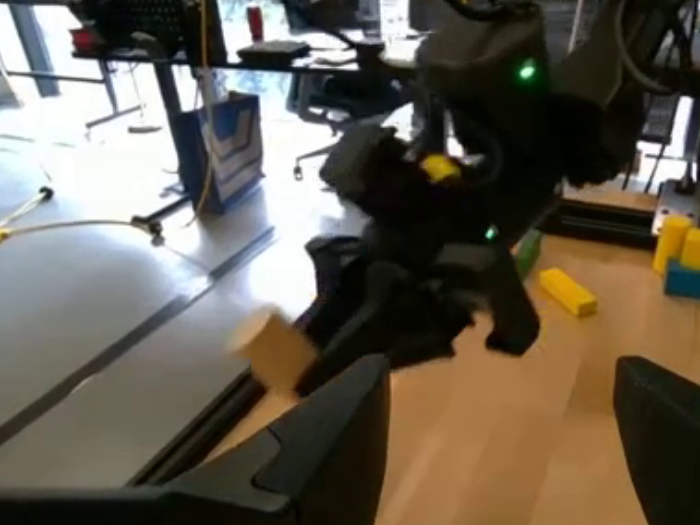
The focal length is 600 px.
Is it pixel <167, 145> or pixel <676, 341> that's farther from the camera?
pixel <167, 145>

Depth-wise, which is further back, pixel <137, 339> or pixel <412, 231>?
pixel <137, 339>

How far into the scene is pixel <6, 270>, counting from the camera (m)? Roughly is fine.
~2.6 metres

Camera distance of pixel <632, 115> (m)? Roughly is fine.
~0.4 metres

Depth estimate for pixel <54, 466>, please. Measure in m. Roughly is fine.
~1.6 metres

